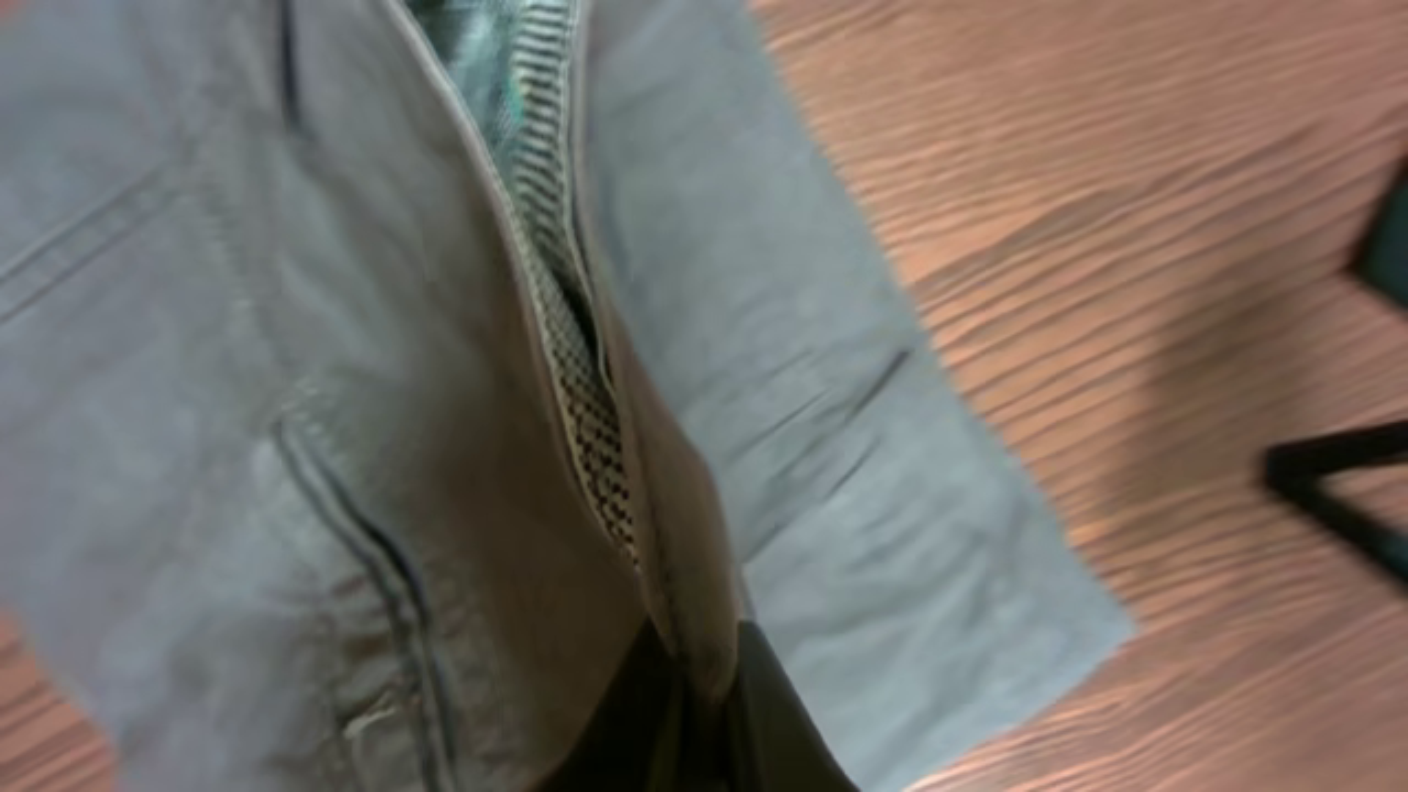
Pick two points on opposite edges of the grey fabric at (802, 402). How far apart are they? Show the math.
Physical span ≈ 27.9 cm
Edge pixels: (592, 64), (1004, 725)
Span in pixels = sqrt((1004 - 592)^2 + (725 - 64)^2) = 779 px
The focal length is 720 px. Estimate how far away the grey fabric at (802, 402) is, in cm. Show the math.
Depth = focal length * physical span / span in pixels = 720 * 27.9 / 779 = 25.8 cm
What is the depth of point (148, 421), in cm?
21.9
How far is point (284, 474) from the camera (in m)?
0.223
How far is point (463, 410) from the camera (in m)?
0.228
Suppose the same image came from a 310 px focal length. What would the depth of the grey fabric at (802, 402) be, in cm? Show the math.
Depth = focal length * physical span / span in pixels = 310 * 27.9 / 779 = 11.1 cm
